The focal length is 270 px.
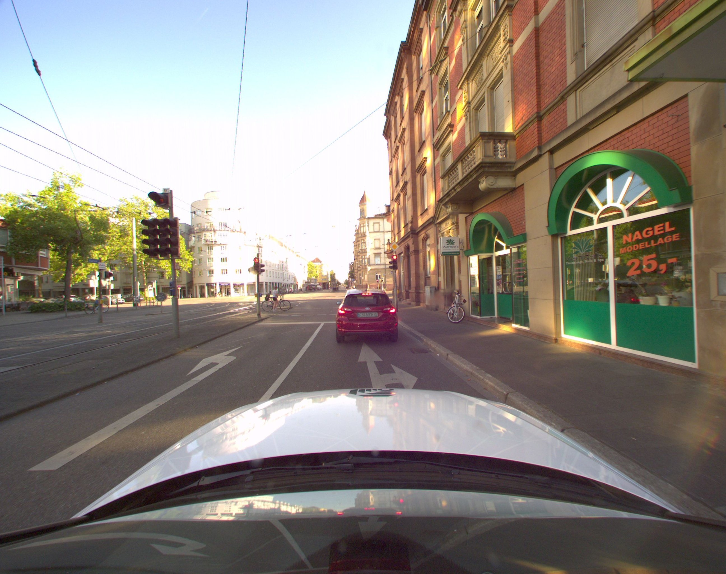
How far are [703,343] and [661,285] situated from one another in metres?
1.23

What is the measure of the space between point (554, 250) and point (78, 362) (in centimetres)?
1046

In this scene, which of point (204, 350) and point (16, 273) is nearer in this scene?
point (204, 350)

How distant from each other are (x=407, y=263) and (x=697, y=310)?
1670cm

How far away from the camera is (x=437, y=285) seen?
45.9 feet

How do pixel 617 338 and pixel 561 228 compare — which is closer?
pixel 617 338

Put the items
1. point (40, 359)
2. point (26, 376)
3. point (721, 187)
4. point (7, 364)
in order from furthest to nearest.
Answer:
1. point (40, 359)
2. point (7, 364)
3. point (26, 376)
4. point (721, 187)

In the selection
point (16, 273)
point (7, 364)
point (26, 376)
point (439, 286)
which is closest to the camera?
point (26, 376)

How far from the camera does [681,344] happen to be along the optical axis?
12.8 feet

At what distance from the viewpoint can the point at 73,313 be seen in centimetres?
2238

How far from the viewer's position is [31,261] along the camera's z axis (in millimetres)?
21843

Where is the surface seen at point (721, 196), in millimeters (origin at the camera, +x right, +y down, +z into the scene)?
(4410, -1093, 3385)

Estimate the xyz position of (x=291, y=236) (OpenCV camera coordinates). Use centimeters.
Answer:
(-616, -390, 2182)

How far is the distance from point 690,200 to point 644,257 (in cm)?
95

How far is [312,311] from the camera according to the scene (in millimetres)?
17128

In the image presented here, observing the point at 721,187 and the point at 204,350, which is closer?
the point at 721,187

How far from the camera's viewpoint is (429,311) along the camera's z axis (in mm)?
14024

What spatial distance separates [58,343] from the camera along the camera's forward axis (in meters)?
7.95

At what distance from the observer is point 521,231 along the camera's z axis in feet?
23.6

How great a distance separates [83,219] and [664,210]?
40539mm

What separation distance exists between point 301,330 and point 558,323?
765 cm

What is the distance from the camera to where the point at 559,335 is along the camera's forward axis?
6.09 meters

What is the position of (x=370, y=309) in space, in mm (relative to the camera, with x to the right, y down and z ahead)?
(65, 616, 7061)
